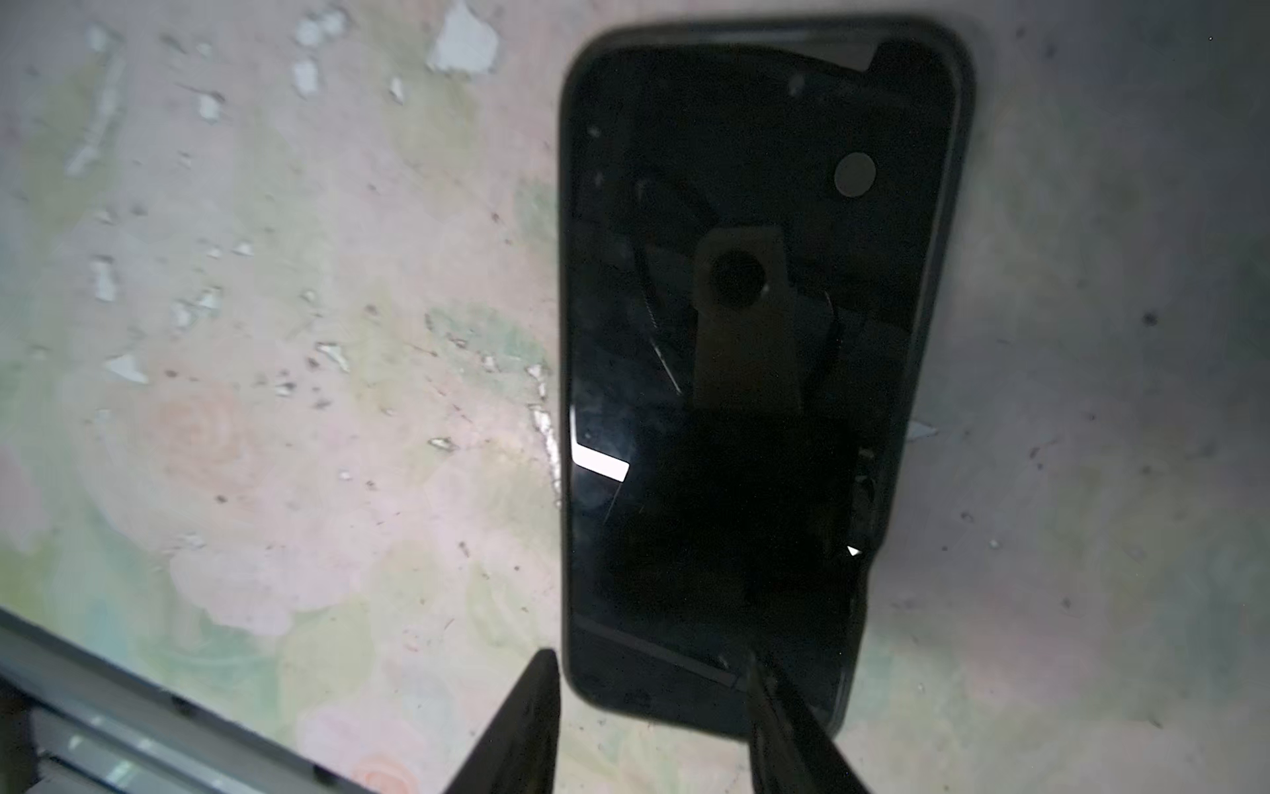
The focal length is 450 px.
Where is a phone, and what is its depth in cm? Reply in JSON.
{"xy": [761, 147], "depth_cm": 9.0}
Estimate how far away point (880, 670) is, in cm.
11.6
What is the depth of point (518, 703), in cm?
7.8
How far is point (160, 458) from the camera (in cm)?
14.4
